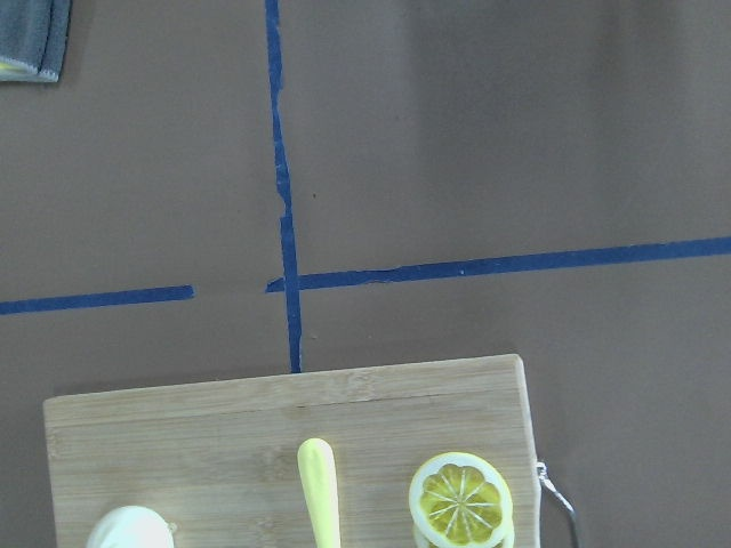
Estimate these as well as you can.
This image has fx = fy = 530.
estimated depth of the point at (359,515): 328 mm.
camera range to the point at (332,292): 351 mm.
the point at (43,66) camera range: 386 mm.
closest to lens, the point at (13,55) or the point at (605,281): The point at (605,281).
